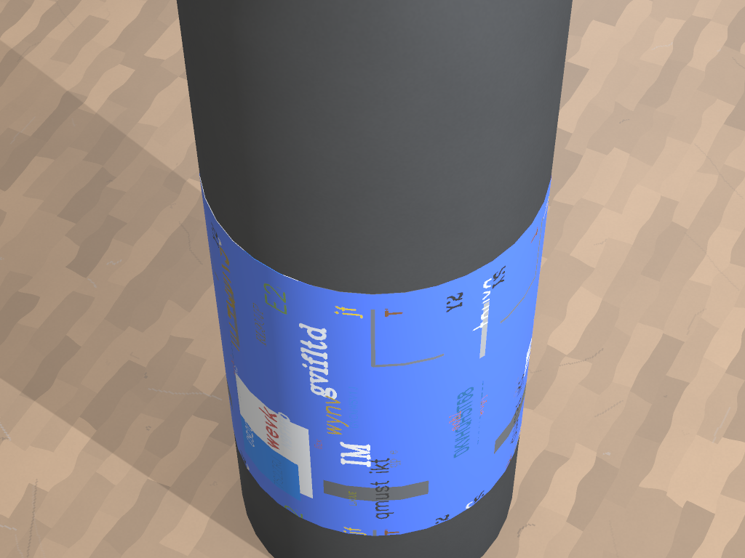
### In this picture, how far from the camera is the point at x=57, y=439 in centimetres? Reply in plain English.
From where the picture was taken, the point at x=57, y=439 is about 54.3 cm away.

### Depth estimate for the point at x=41, y=34, please. In centimetres, please. Reply in plain English.
The camera is separated from the point at x=41, y=34 by 66.0 cm.

### Nearer to camera: the point at x=570, y=166, or the point at x=234, y=385? Reply in plain English.
Of the two, the point at x=570, y=166 and the point at x=234, y=385, the one nearest the camera is the point at x=234, y=385.

